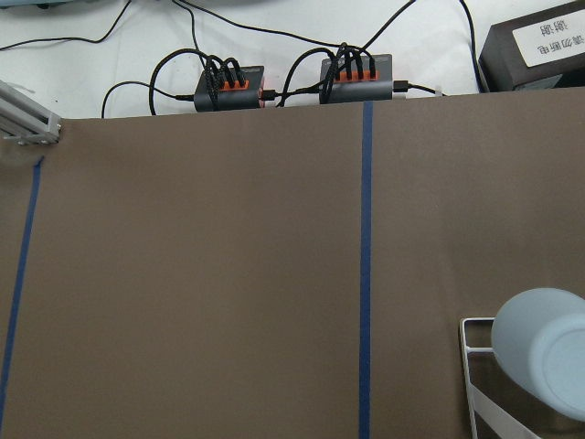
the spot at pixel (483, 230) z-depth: 40.0 cm
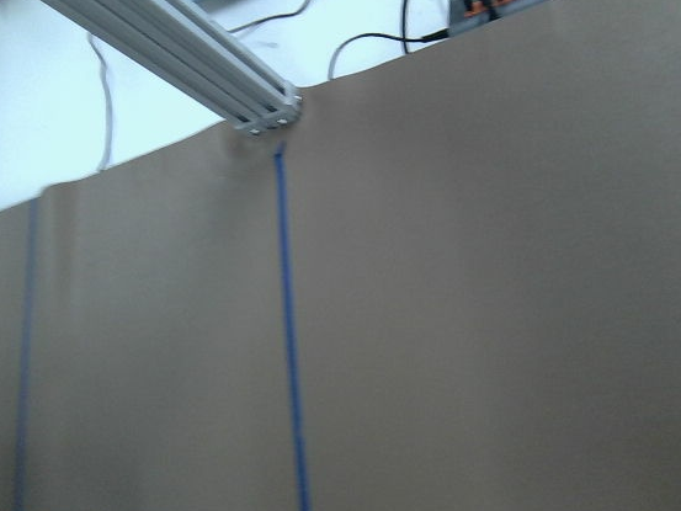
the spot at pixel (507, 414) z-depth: 40.4 cm
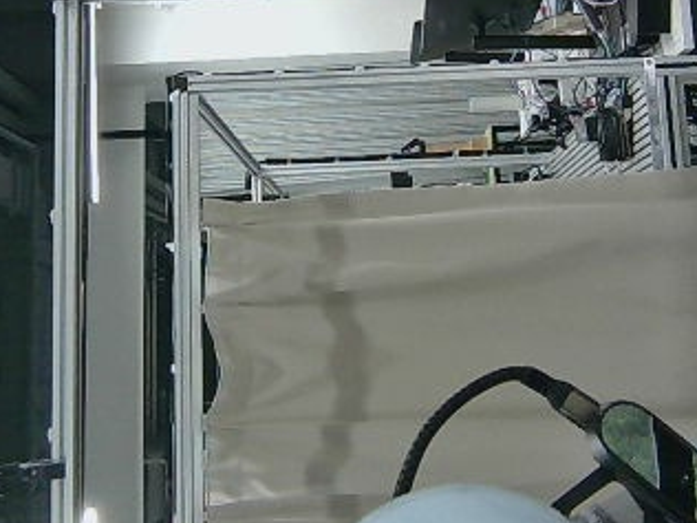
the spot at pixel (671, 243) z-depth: 191.6 cm
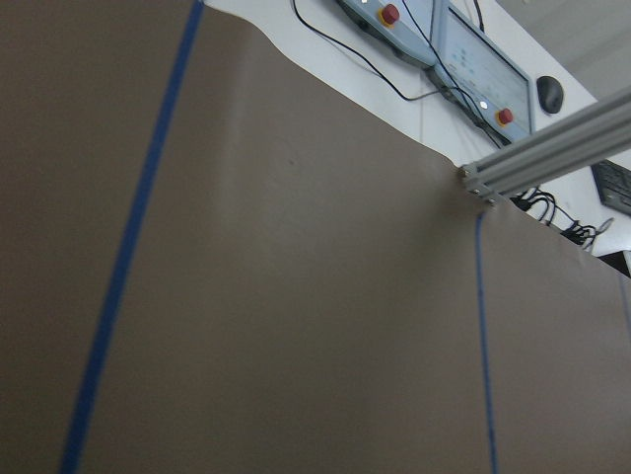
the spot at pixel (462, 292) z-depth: 53.3 cm
